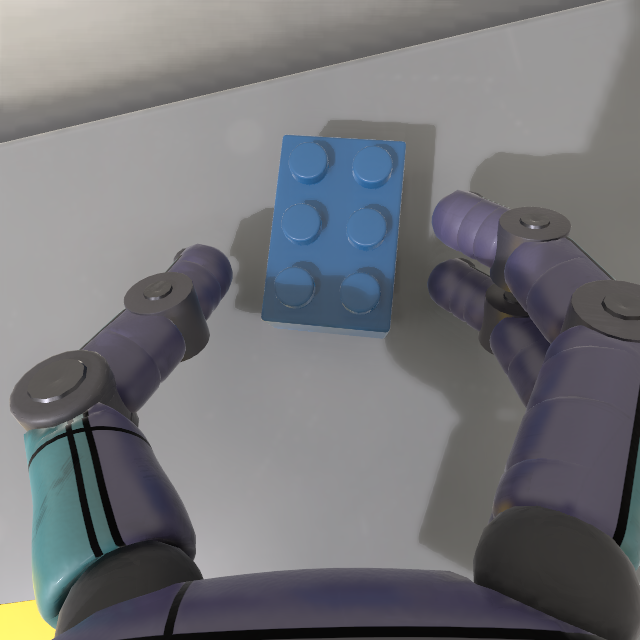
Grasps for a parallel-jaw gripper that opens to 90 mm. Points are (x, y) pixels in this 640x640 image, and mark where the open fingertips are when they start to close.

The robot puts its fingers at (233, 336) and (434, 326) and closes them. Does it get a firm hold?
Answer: Yes

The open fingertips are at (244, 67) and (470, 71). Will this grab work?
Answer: No

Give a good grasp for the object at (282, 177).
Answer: [[230, 235], [447, 252]]

